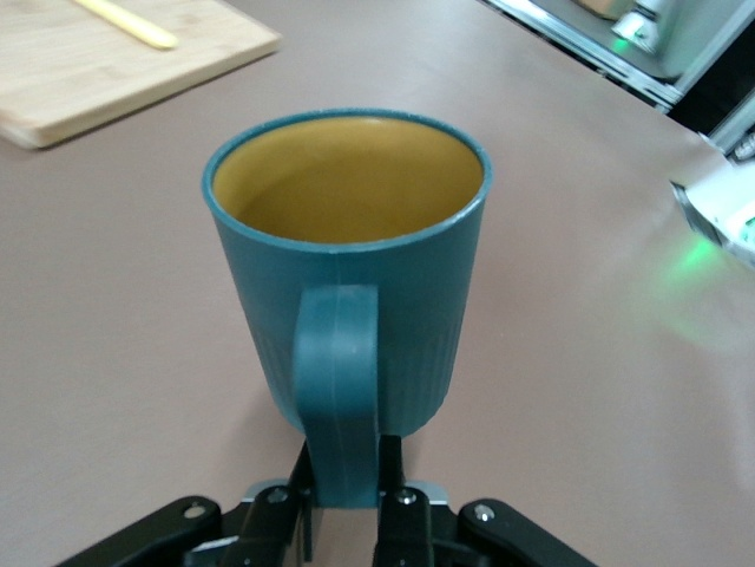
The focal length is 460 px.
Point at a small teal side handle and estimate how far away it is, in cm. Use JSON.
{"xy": [336, 324], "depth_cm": 10.1}
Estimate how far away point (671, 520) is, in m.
0.304
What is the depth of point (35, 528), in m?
0.173
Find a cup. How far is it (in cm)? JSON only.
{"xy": [347, 209], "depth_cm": 17.1}
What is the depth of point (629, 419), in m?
0.355
